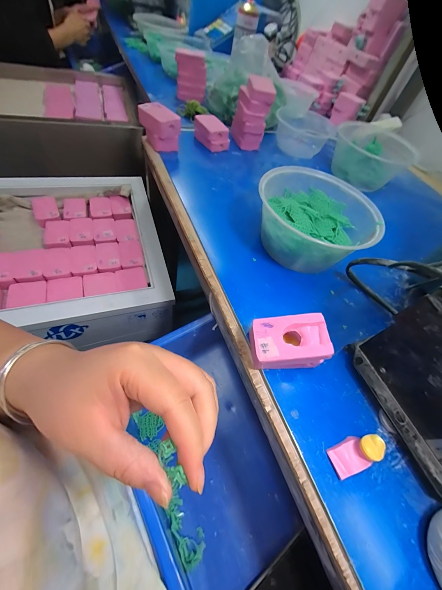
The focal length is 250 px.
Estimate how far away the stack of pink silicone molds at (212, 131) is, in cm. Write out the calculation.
Edge pixels: (212, 114), (212, 152)
Real size ~ 7.8 cm
Apparent size = 152 - 114 = 38 px
Depth = focal length * real size / apparent size = 250 * 7.8 / 38 = 51.3 cm
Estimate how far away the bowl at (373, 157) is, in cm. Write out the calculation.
Edge pixels: (332, 157), (416, 157)
Real size ~ 19.1 cm
Apparent size = 416 - 332 = 84 px
Depth = focal length * real size / apparent size = 250 * 19.1 / 84 = 56.8 cm
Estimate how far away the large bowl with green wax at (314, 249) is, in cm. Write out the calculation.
Edge pixels: (260, 221), (384, 221)
Real size ~ 17.6 cm
Apparent size = 384 - 260 = 124 px
Depth = focal length * real size / apparent size = 250 * 17.6 / 124 = 35.5 cm
